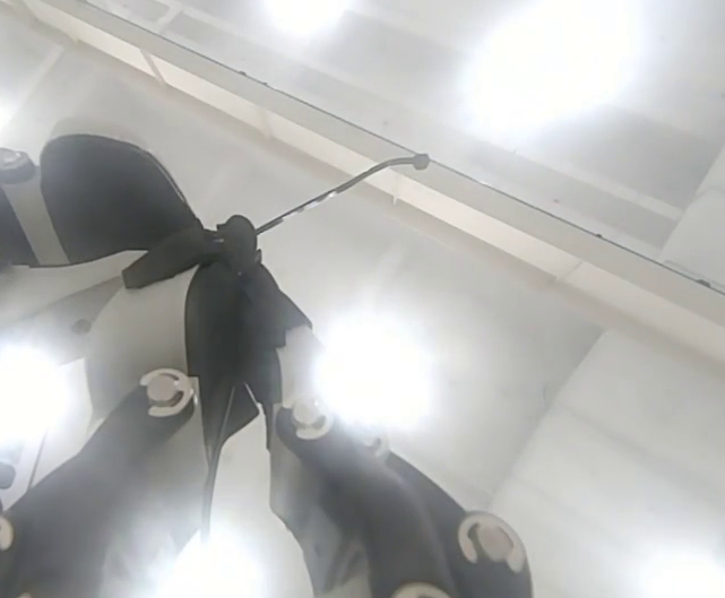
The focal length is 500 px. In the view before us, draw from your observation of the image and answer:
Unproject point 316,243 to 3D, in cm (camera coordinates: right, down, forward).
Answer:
(-34.8, -38.1, 343.9)

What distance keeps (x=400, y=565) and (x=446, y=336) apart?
3230mm

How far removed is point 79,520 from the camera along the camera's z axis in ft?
0.239

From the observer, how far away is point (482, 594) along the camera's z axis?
84 mm

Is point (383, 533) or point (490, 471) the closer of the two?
point (383, 533)

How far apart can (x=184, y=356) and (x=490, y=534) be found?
0.227ft

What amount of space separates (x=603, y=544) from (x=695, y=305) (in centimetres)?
103.7

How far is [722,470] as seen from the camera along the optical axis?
2459mm

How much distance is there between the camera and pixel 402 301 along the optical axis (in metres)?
3.335

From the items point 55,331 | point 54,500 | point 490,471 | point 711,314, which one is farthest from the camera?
point 490,471

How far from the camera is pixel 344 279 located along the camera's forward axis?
132.92 inches

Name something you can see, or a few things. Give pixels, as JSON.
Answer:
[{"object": "strap", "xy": [342, 187]}]

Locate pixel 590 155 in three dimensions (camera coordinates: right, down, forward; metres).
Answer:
(1.220, -0.820, 3.214)

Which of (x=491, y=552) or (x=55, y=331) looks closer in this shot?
(x=491, y=552)

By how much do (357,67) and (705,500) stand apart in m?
2.900

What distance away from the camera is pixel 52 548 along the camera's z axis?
0.225ft

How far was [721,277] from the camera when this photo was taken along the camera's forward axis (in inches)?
88.74

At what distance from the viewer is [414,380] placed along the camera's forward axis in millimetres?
3138
